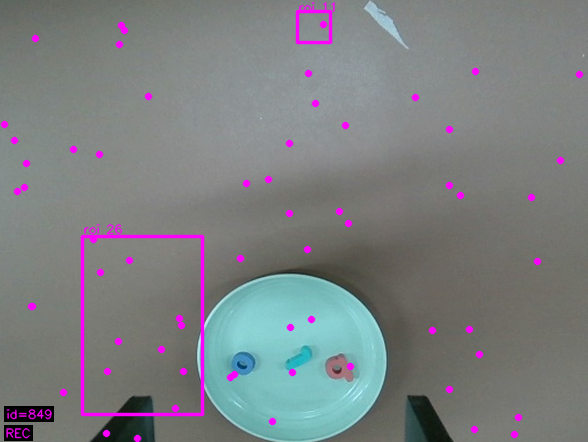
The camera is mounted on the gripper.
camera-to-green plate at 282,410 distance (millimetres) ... 472
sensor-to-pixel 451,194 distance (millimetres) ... 422
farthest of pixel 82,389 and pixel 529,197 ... pixel 82,389
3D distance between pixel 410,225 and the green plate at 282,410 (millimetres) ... 249
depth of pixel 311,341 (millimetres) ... 456
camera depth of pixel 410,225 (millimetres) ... 430
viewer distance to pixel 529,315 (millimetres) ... 441
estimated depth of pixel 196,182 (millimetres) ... 435
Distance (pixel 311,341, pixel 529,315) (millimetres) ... 233
